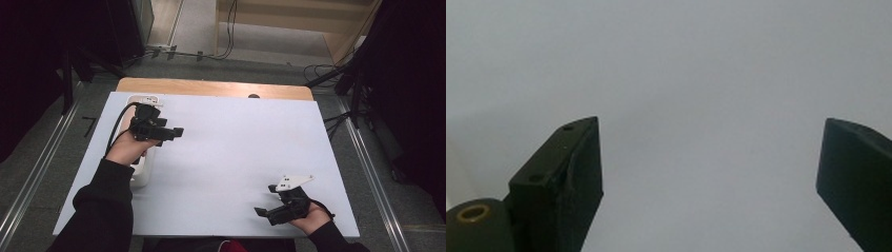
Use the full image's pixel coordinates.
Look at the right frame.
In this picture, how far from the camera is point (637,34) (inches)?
10.9 inches

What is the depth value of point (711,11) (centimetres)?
30.1 centimetres

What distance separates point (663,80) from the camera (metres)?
0.261 metres

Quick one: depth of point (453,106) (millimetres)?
230 millimetres

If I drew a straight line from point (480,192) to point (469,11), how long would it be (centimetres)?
14.3 centimetres

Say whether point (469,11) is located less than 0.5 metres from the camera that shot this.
yep

